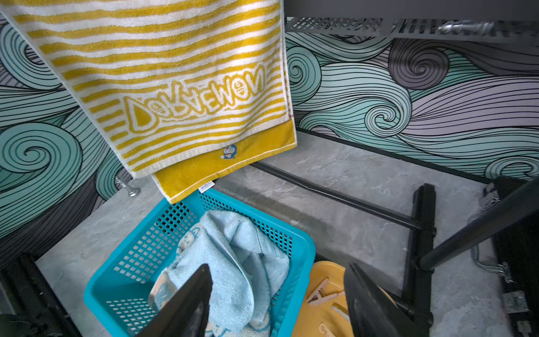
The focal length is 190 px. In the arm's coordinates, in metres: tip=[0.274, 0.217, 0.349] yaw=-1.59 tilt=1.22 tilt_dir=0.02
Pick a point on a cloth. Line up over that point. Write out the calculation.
Cloth: pixel (225, 242)
Going straight down, the gripper lands at: (292, 328)
Offset right in the image: about -0.118 m
Offset up in the image: about 0.116 m
Image right, in the arm's axes = (cos(yaw), sin(yaw)) = (cos(-1.59), sin(-1.59)) = (-0.019, -1.000)
Image up, in the arm's axes = (-sin(yaw), cos(yaw)) = (1.000, -0.019)
Move = offset right * image right + offset up * image up = -0.118 * (-0.019, -1.000) + 0.116 * (1.000, -0.019) = (0.118, 0.116) m
Target = tip + move = (0.274, 0.217) + (0.118, 0.116) = (0.392, 0.333) m
Distance to move = sqrt(0.118^2 + 0.116^2) = 0.165 m
Lined up to begin with (within 0.02 m)? 0.165 >= 0.02, so no
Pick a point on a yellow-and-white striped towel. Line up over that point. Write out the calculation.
Yellow-and-white striped towel: pixel (171, 70)
Going straight down, the gripper lands at: (292, 328)
Offset right in the image: about -0.166 m
Offset up in the image: about 0.273 m
Image right, in the arm's axes = (cos(yaw), sin(yaw)) = (cos(-1.59), sin(-1.59)) = (-0.019, -1.000)
Image up, in the arm's axes = (-sin(yaw), cos(yaw)) = (1.000, -0.019)
Move = offset right * image right + offset up * image up = -0.166 * (-0.019, -1.000) + 0.273 * (1.000, -0.019) = (0.276, 0.161) m
Target = tip + move = (0.274, 0.217) + (0.276, 0.161) = (0.550, 0.378) m
Distance to move = sqrt(0.276^2 + 0.161^2) = 0.320 m
Lined up to begin with (within 0.02 m)? 0.320 >= 0.02, so no
